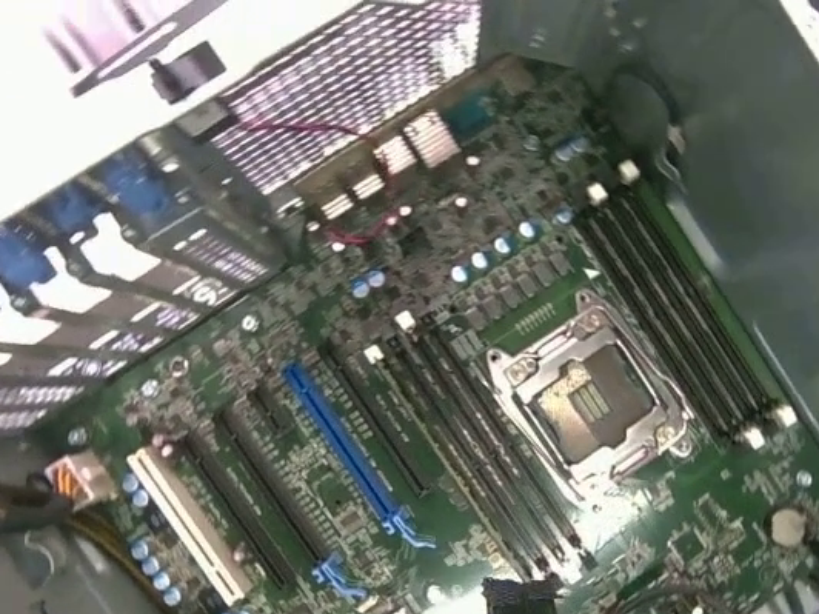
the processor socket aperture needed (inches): 3.0
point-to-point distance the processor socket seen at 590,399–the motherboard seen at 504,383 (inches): 1.8
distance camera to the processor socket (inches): 12.5
